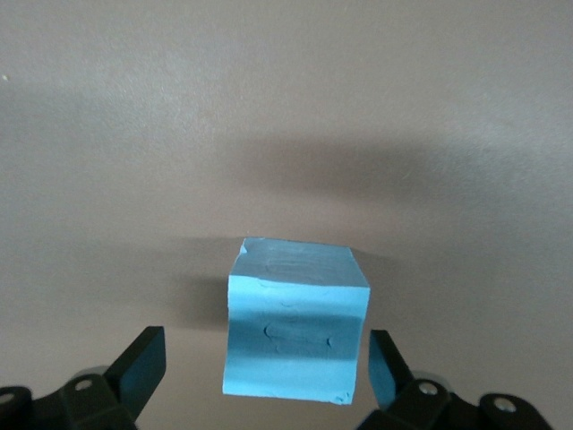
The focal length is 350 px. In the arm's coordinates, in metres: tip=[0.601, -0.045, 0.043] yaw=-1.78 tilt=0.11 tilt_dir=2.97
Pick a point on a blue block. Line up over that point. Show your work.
Blue block: pixel (295, 328)
Where the gripper would land: (267, 350)
Gap right in the image ≈ 0.014 m
Gap up in the image ≈ 0.016 m
Image right, in the arm's axes = (cos(yaw), sin(yaw)) = (cos(-1.78), sin(-1.78)) = (-0.208, -0.978)
Image up, in the arm's axes = (-sin(yaw), cos(yaw)) = (0.978, -0.208)
Move = gap right · image right + gap up · image up = 0.014 · (-0.208, -0.978) + 0.016 · (0.978, -0.208) = (0.013, -0.017) m
New position = tip + move = (0.601, -0.045) + (0.013, -0.017) = (0.614, -0.062) m
Length of the move = √(0.013² + (-0.017)²) = 0.021 m
Lined up already (within 0.02 m)? 0.021 ≥ 0.02, so no
